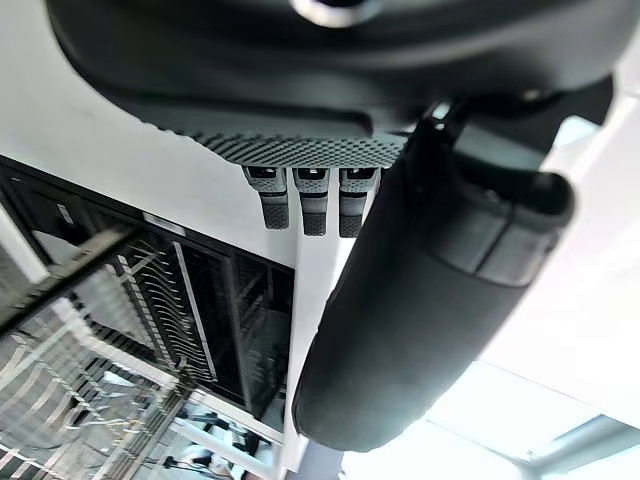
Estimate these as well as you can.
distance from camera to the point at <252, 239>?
I'd say 0.352 metres.
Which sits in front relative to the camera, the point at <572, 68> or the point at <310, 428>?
the point at <572, 68>
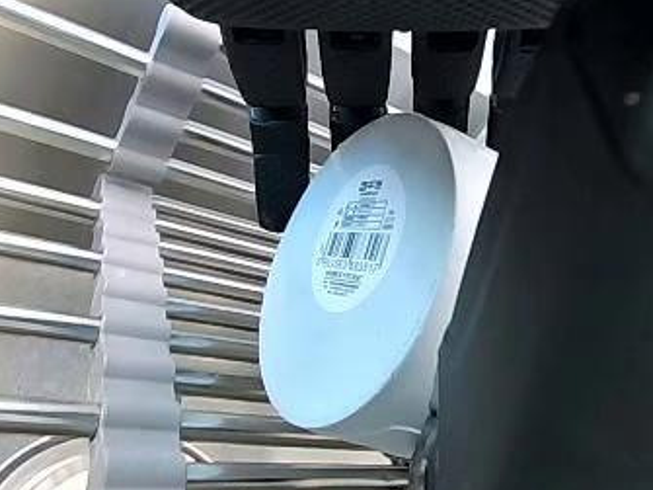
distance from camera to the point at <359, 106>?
I'd say 0.152 metres.
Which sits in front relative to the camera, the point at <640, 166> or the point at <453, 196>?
the point at <640, 166>
